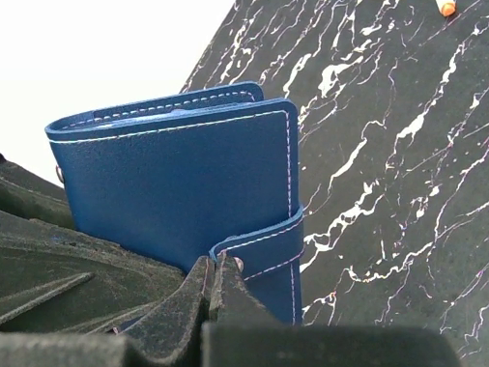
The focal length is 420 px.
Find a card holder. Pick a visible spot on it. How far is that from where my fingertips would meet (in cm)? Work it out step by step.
Where the fingertips would meet: pixel (215, 265), depth ≈ 14.9 cm
Card holder: pixel (178, 162), depth ≈ 13.3 cm
Forward = object depth - fingertip depth = 13.3 - 14.9 = -1.6 cm
Right of the fingertips ≈ -1.1 cm
Down from the fingertips ≈ -3.4 cm
Total distance = √(forward² + right² + down²) = √((-1.6)² + (-1.1)² + (-3.4)²) = 3.9 cm
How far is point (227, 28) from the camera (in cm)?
63.0
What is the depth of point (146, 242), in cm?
14.8
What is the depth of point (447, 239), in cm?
34.1
